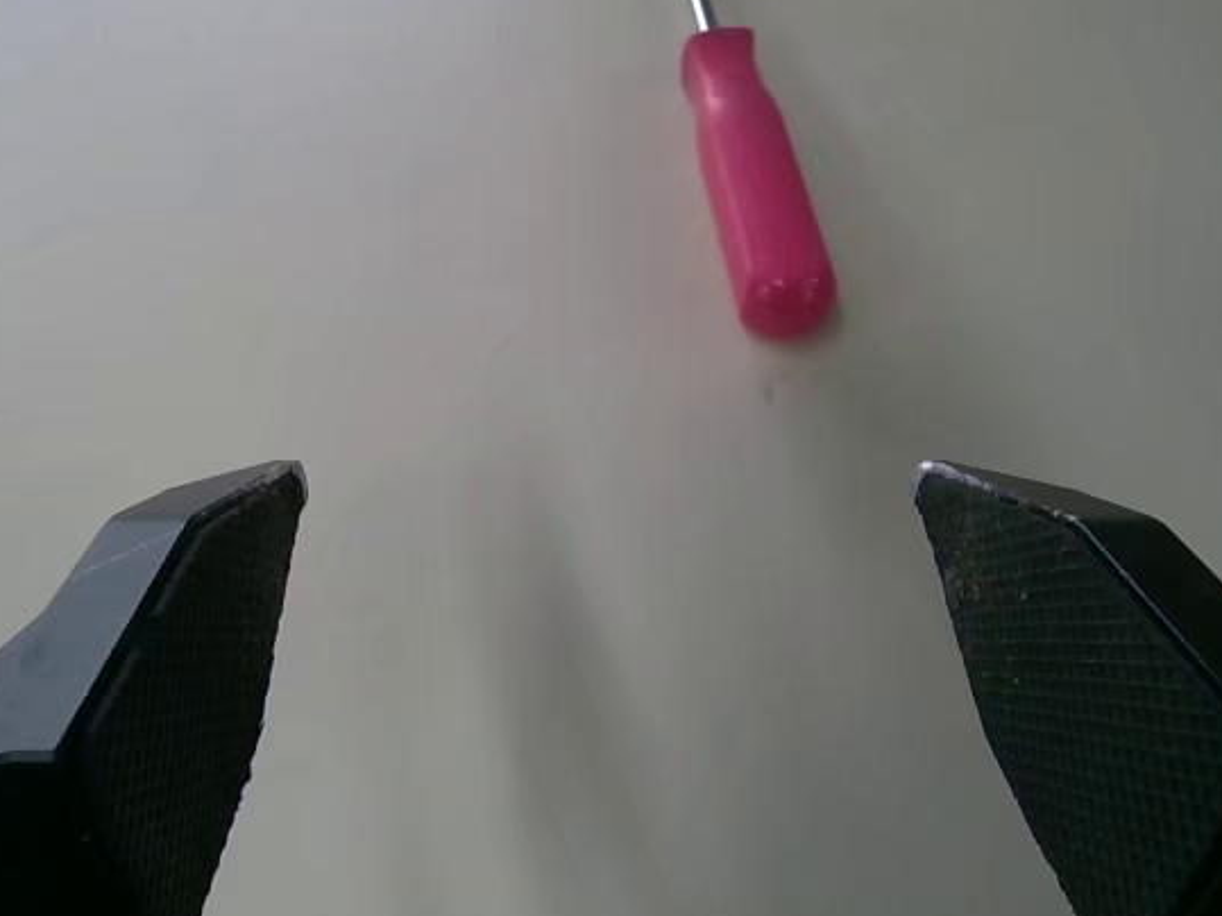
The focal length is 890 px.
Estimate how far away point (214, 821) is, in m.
0.074
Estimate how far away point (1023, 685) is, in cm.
8.1
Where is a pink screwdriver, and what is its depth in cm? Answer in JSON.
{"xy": [756, 175], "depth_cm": 19.1}
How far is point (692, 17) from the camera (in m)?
0.232
